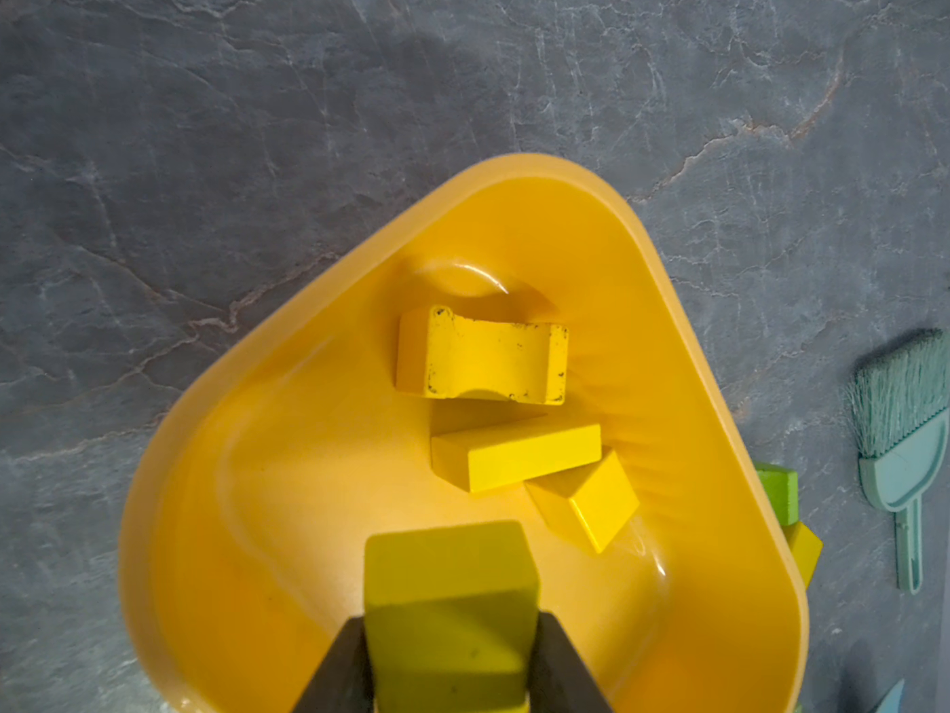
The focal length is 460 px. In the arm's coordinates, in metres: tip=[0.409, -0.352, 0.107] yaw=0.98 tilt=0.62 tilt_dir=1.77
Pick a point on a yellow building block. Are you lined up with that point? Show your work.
Yellow building block: pixel (446, 595)
Where the gripper would land if lowered vertically: (441, 642)
Gap right in the picture ≈ -0.007 m
Gap up in the picture ≈ 0.018 m
Picture right, in the arm's axes = (cos(yaw), sin(yaw)) = (cos(0.98), sin(0.98)) = (0.557, 0.830)
Picture up, in the arm's axes = (-sin(yaw), cos(yaw)) = (-0.830, 0.557)
Move = gap right · picture right + gap up · picture up = -0.007 · (0.557, 0.830) + 0.018 · (-0.830, 0.557) = (-0.019, 0.004) m
Goal = tip + move = (0.409, -0.352) + (-0.019, 0.004) = (0.390, -0.348) m
Length of the move = √((-0.019)² + 0.004²) = 0.019 m
Lined up (within 0.02 m)? 0.019 < 0.02, so yes
